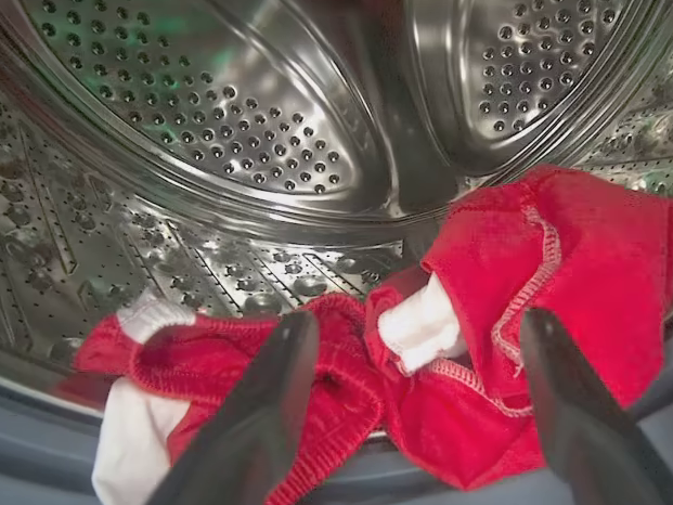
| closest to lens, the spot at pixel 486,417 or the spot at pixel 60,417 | the spot at pixel 486,417 |
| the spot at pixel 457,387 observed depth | 171 millimeters |
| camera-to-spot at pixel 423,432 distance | 179 millimeters |
